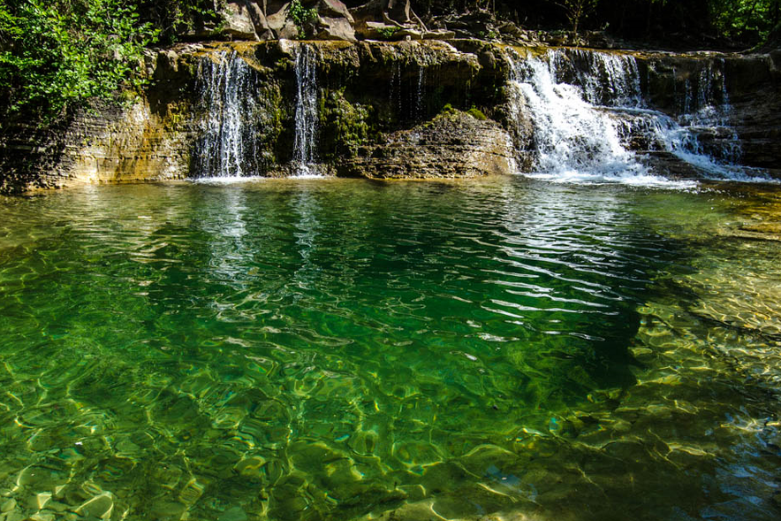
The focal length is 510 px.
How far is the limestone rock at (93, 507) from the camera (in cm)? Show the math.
Edge pixels: (75, 509), (111, 509)
Real size ~ 16.8 cm
Apparent size = 111 - 75 = 36 px
Depth = focal length * real size / apparent size = 510 * 16.8 / 36 = 238.0 cm
